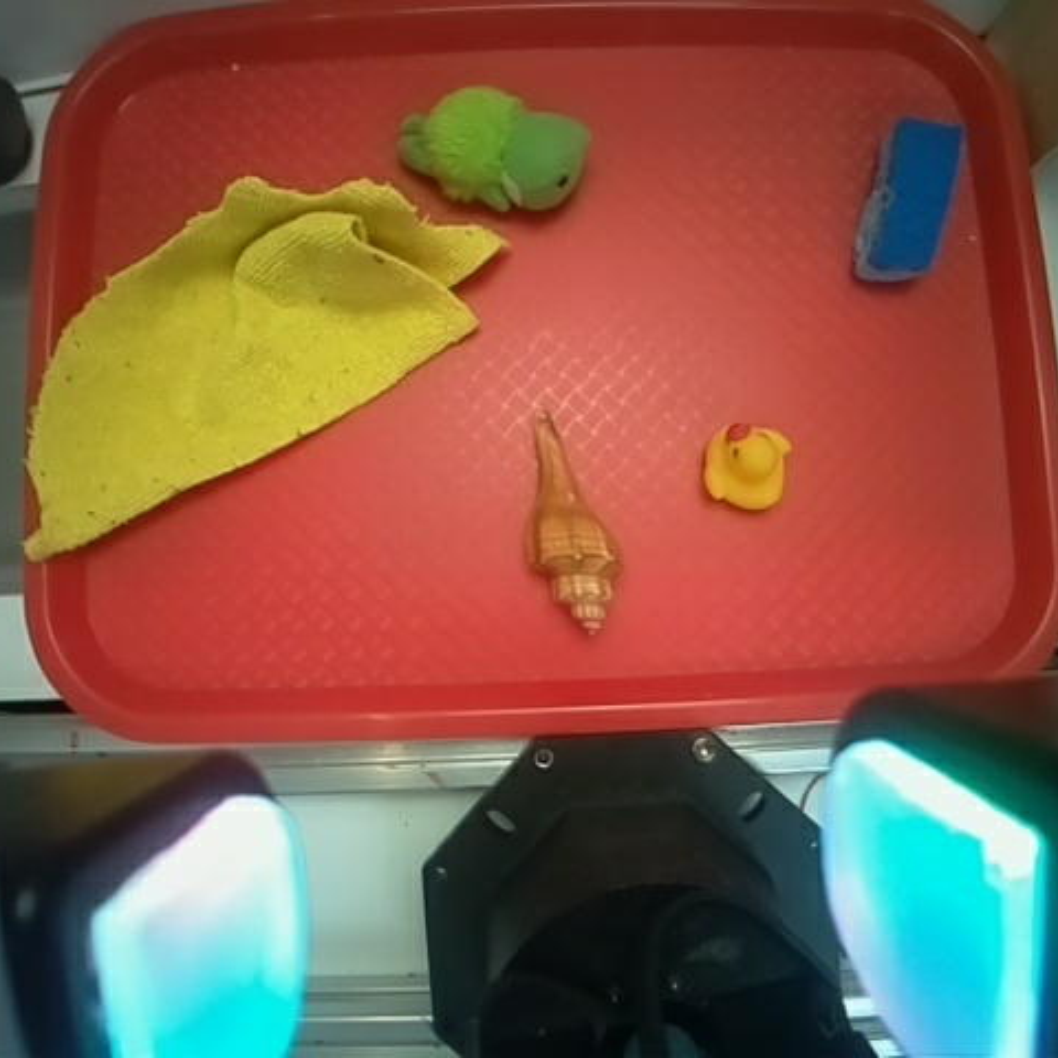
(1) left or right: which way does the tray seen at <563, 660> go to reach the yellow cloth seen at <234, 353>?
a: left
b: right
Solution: a
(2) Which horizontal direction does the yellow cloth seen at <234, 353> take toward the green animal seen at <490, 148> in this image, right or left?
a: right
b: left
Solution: a
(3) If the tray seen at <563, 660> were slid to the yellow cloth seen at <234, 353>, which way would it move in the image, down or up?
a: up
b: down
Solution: a
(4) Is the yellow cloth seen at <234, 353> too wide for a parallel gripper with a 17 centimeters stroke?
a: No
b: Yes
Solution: a
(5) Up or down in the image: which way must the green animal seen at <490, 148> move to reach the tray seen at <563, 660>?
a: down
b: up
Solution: a
